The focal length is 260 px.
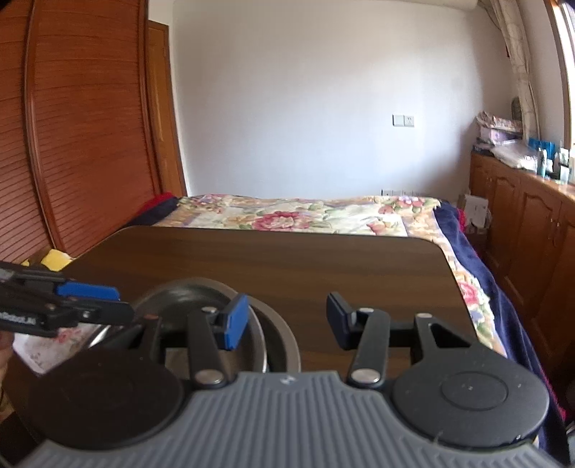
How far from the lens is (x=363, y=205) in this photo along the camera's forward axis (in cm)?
129.2

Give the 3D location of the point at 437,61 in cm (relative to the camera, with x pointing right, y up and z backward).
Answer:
(111.1, 132.3, -145.2)

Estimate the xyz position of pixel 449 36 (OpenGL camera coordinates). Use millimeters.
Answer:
(1214, 1535, -1317)

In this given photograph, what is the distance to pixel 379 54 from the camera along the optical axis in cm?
156.3

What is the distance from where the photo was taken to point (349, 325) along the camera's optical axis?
0.310ft

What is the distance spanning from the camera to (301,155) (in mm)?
2070

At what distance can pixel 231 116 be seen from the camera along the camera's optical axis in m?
2.05

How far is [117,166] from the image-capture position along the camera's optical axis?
3.416ft

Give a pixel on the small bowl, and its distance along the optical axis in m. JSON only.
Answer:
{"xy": [187, 293], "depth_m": 0.179}

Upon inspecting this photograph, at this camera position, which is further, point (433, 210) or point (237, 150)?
point (237, 150)

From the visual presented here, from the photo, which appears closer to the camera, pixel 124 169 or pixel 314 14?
pixel 124 169

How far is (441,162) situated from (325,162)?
943mm

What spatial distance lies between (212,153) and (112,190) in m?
1.33

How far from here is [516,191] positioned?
3.533ft

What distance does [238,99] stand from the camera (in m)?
1.98

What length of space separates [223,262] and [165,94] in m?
2.26

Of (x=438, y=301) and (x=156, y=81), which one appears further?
(x=156, y=81)

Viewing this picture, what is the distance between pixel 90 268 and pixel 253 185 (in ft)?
6.44

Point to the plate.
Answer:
(43, 349)
